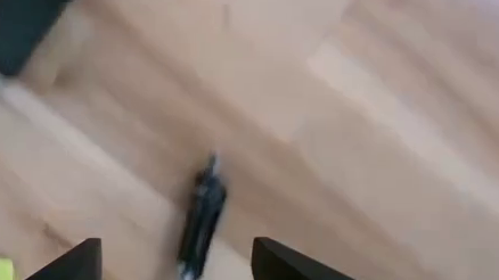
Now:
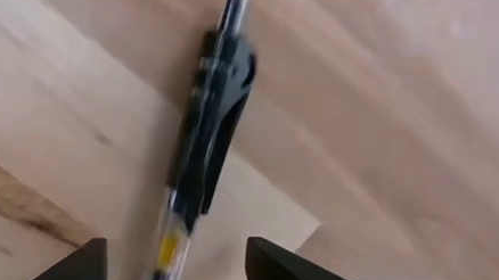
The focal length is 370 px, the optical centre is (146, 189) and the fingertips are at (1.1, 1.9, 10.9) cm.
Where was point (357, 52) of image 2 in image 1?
[289, 182]
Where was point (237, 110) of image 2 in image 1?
[217, 215]
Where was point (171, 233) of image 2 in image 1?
out of view
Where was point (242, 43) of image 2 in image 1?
[217, 180]
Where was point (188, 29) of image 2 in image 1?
[186, 169]
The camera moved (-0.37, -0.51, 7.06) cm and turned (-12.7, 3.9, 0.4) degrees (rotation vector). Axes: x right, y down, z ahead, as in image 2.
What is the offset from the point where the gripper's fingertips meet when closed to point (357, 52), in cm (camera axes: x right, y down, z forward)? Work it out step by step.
Same point in image 1: (289, 182)
Lens distortion: small
Without the rotation = (289, 182) rotated by (12.7, -3.9, -0.4) degrees = (264, 98)
Parallax in x = 264 - 357 = -93 px
Pixels from centre = 264 - 146 = 118 px
Depth = (focal length * move right - pixels from centre * move ahead) / parallax = (370 * (-0.37) - 118 * 7.06) / (-93) = (-136.9 - 833.08) / (-93) = -969.98 / (-93) = 10.4 cm
Right of the camera = (x - centre x) * depth / focal length = (357 - 146) * 10.4 / 370 = 5.9 cm
Down from the camera = (y - centre y) * depth / focal length = (52 - 189) * 10.4 / 370 = -3.9 cm
From the fingertips = (right, down, depth) - fingertips = (5.9, -3.9, 10.4) - (1.1, 1.9, 10.9) = (4.8, -5.8, -0.5) cm
Would closing now pinch that exact spot? no
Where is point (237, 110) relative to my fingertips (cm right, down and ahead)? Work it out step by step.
Same point in image 1: (217, 215)
Lens distortion: small
Without the rotation = (217, 215) rotated by (12.7, -3.9, -0.4) degrees = (192, 132)
Parallax in x = 192 - 237 = -45 px
Pixels from centre = 192 - 146 = 46 px
Depth = (focal length * move right - pixels from centre * move ahead) / parallax = (370 * (-0.37) - 46 * 7.06) / (-45) = (-136.9 - 324.76) / (-45) = -461.66 / (-45) = 10.3 cm
Right of the camera = (x - centre x) * depth / focal length = (237 - 146) * 10.3 / 370 = 2.5 cm
Down from the camera = (y - centre y) * depth / focal length = (110 - 189) * 10.3 / 370 = -2.2 cm
From the fingertips = (right, down, depth) - fingertips = (2.5, -2.2, 10.3) - (1.1, 1.9, 10.9) = (1.4, -4.1, -0.6) cm
Would closing now pinch that exact spot? no
